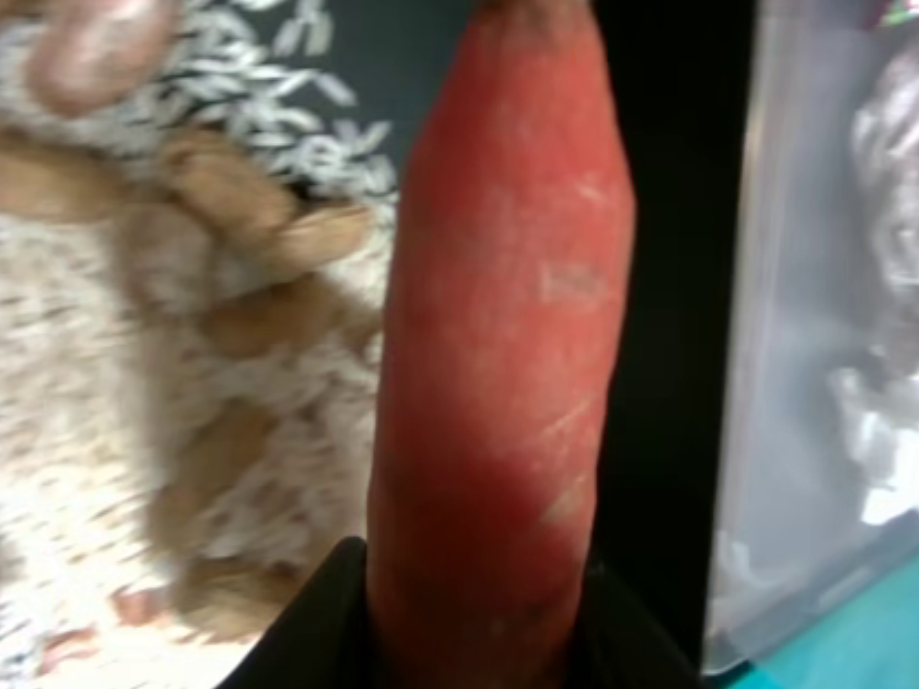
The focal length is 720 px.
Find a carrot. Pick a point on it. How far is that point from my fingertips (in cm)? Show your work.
Where the fingertips would meet: pixel (462, 574), depth: about 9.5 cm
Carrot: pixel (502, 319), depth: about 6.9 cm
Forward = object depth - fingertip depth = 6.9 - 9.5 = -2.6 cm
Right of the fingertips: about 0.4 cm
Down from the fingertips: about -3.4 cm
Total distance = sqrt(forward^2 + right^2 + down^2) = sqrt((-2.6)^2 + 0.4^2 + (-3.4)^2) = 4.3 cm
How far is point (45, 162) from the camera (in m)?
0.096
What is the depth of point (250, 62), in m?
0.112
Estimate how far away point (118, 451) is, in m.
0.114
